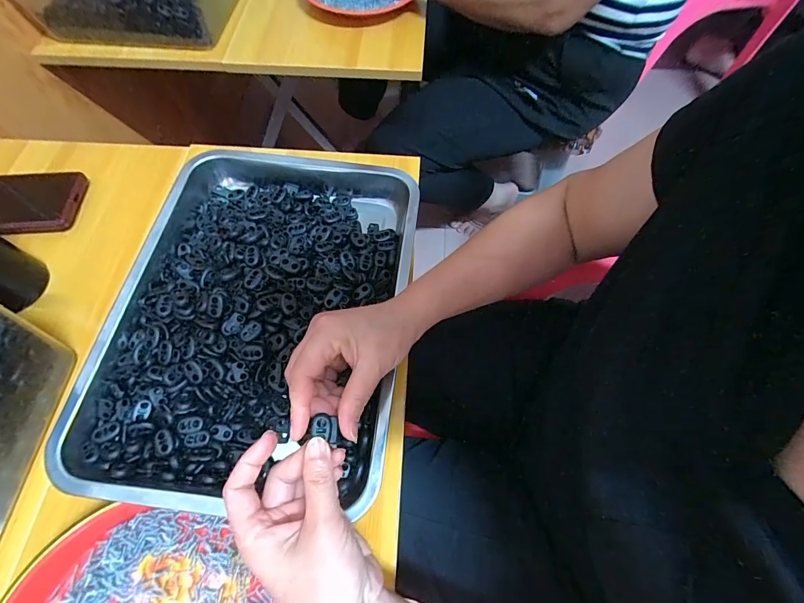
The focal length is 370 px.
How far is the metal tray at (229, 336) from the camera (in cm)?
36.1
